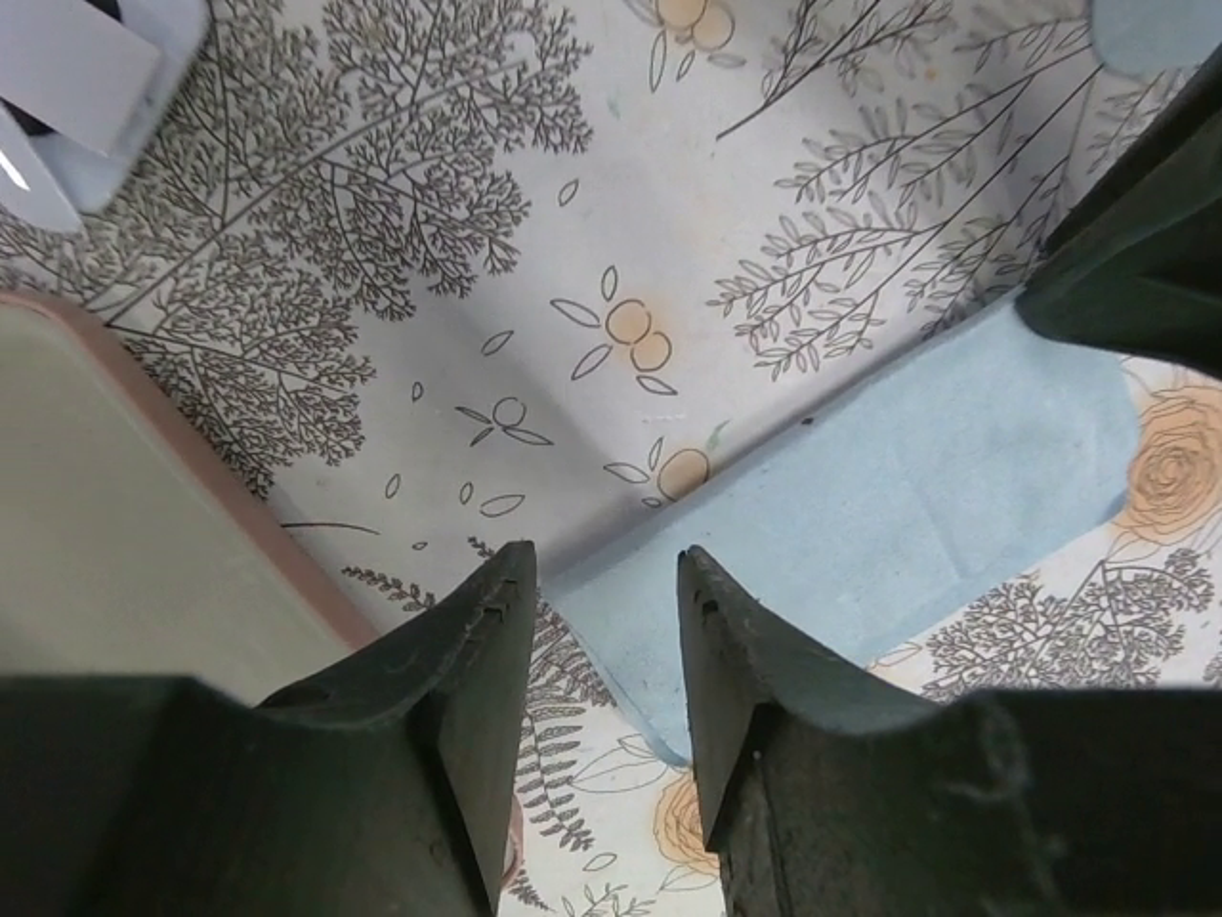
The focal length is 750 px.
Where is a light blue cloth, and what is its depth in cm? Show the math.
Location: (978, 453)
Edges: (606, 677), (1119, 370)
Size in pixels = √((1119 - 606)² + (677 - 370)²) = 598 px
Physical size ≈ 14.5 cm
Distance from the camera = focal length · physical size / size in pixels = 750 · 14.5 / 598 = 18.2 cm
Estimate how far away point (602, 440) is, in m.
0.16
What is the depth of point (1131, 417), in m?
0.18
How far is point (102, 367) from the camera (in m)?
0.14
